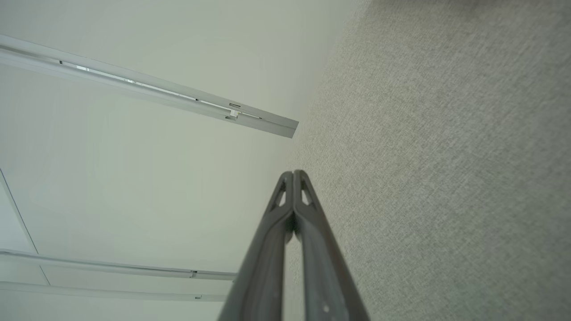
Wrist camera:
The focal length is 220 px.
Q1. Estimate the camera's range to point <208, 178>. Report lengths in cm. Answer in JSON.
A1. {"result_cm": 85.9}

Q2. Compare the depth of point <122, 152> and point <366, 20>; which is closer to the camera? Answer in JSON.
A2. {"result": "point <366, 20>"}

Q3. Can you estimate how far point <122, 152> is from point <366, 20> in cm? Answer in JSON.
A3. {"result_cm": 81.5}

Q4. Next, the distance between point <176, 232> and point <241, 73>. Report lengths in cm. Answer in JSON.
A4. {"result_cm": 78.3}

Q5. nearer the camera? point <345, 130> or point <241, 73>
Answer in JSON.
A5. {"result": "point <345, 130>"}

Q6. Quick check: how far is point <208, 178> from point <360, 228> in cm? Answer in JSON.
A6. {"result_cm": 75.8}

